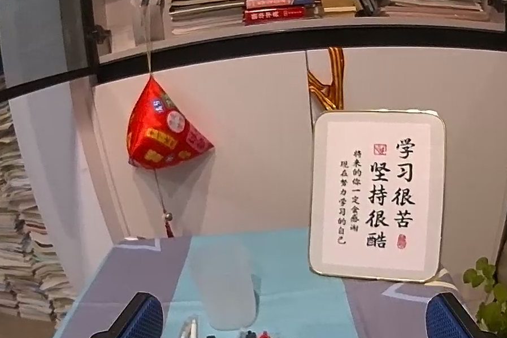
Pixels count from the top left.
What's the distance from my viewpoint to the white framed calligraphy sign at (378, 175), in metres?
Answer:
0.483 metres.
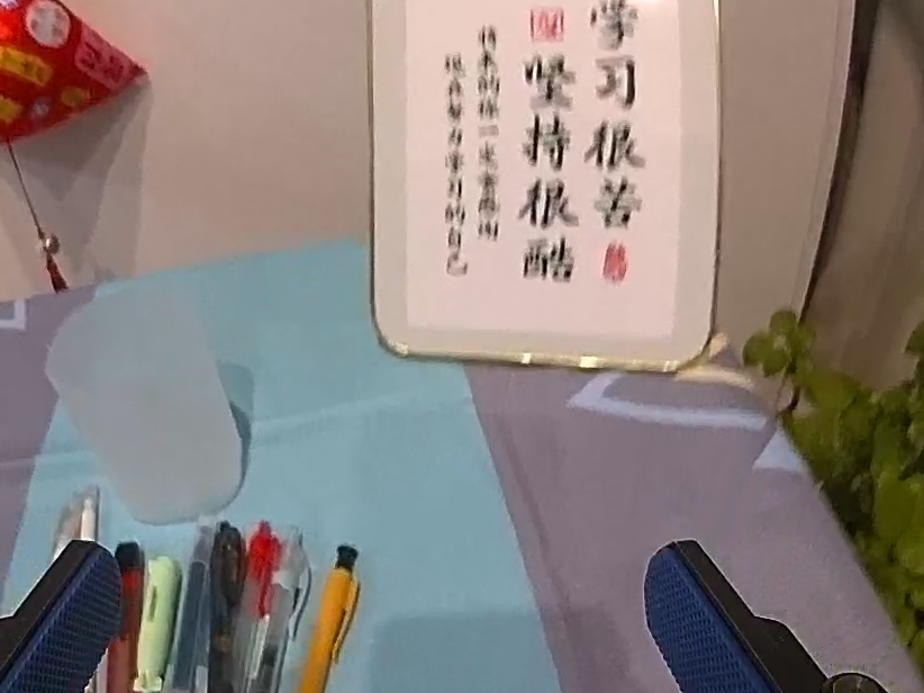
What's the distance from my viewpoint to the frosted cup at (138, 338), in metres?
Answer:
0.313 metres.
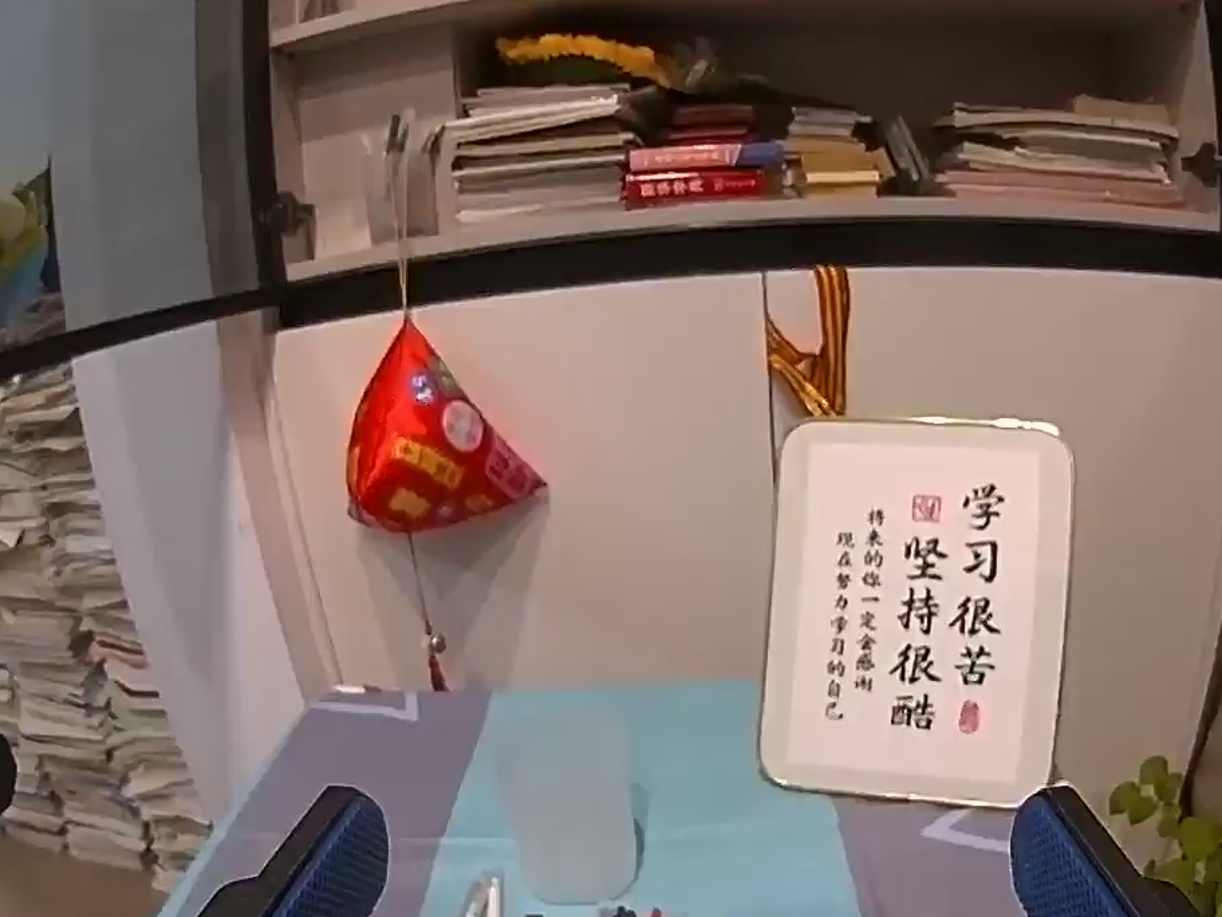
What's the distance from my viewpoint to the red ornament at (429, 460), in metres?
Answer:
0.687 metres.
